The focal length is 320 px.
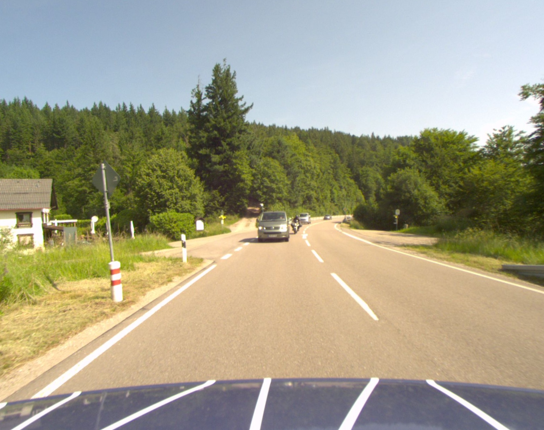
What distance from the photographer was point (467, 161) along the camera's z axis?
49914mm

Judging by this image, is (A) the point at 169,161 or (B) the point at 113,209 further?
(B) the point at 113,209

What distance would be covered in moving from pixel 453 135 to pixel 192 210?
138 ft

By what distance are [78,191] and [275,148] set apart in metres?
50.5

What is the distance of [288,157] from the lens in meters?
75.8

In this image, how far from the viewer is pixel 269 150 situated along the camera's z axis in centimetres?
7763

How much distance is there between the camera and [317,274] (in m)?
9.01

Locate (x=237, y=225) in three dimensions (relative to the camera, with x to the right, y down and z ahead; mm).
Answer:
(-5281, 1700, 48631)

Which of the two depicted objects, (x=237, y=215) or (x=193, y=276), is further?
(x=237, y=215)

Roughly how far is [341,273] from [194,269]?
4765 mm

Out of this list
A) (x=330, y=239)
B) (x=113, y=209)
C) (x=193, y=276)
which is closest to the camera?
(x=193, y=276)

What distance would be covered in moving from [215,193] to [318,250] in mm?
47553

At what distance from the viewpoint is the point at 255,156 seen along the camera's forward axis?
211 feet

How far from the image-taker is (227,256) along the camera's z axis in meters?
13.4

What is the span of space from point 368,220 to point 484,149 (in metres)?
21.0

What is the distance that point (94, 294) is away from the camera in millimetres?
7162

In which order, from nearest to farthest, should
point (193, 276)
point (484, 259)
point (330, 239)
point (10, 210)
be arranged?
1. point (193, 276)
2. point (484, 259)
3. point (330, 239)
4. point (10, 210)

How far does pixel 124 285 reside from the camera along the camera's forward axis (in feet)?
25.9

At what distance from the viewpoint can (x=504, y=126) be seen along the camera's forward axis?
163 ft

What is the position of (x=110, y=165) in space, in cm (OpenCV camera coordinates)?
(-3570, -1095, 6992)

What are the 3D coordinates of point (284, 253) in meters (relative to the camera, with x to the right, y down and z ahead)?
(0.54, 1.71, 13.92)

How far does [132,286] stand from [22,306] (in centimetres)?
219

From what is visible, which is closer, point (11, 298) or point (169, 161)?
point (11, 298)
